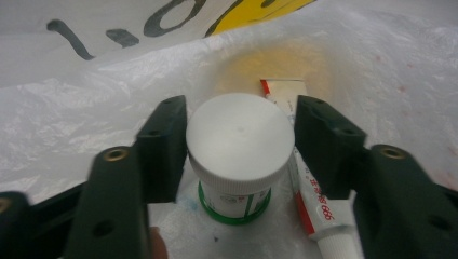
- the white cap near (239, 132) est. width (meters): 0.034
